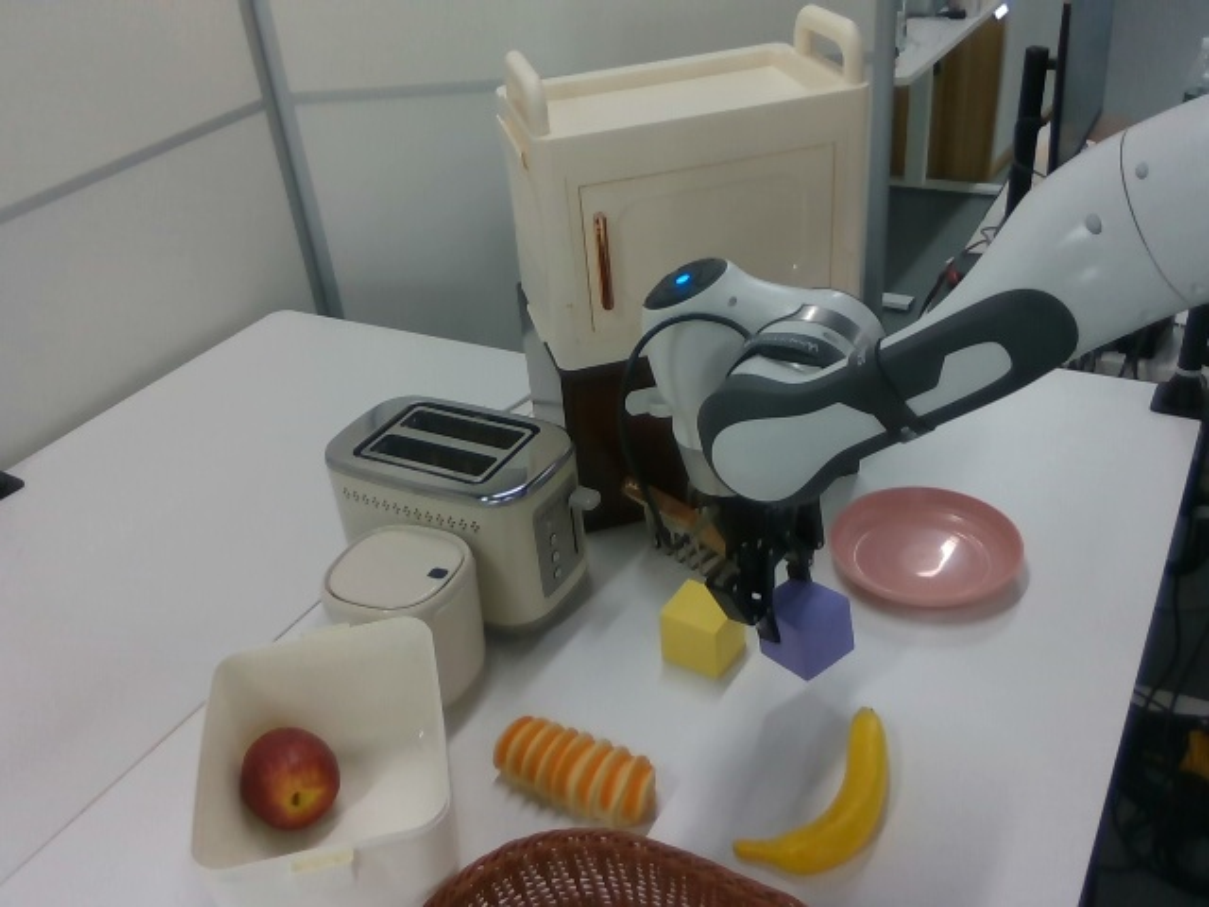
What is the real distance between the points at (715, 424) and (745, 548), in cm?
22.0
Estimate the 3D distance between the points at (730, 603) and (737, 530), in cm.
6.9
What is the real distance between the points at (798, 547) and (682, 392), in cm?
21.7
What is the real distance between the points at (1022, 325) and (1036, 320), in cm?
0.8
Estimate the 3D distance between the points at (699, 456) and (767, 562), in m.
0.131
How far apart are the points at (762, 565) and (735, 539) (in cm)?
4.3
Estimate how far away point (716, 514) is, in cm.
94.9
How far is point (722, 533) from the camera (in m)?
0.961
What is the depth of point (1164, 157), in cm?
61.3
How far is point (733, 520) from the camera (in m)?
0.938
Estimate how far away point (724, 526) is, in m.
0.949
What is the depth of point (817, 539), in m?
1.028
